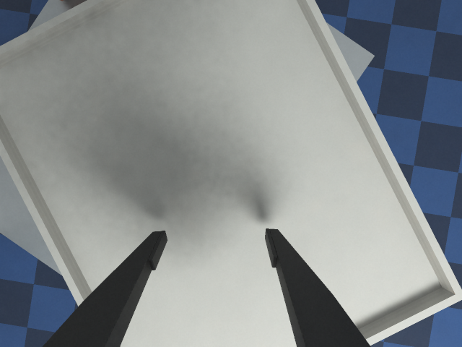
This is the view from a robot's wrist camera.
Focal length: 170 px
[INFO] the tray located at x=214, y=168 depth along approach from fingertips (centimeters): 3.0
[INFO] claw tip to the spot at pixel x=115, y=46 distance (centimeters): 15.8
[INFO] the tray located at x=214, y=168 offset from gripper (L/R) (centimeters): 0.2 left
[INFO] wrist-cam end effector alignment to the spot at pixel x=193, y=18 (centimeters): 1.7 left, then 13.7 up
[INFO] end effector tip to the spot at pixel x=359, y=192 distance (centimeters): 11.1
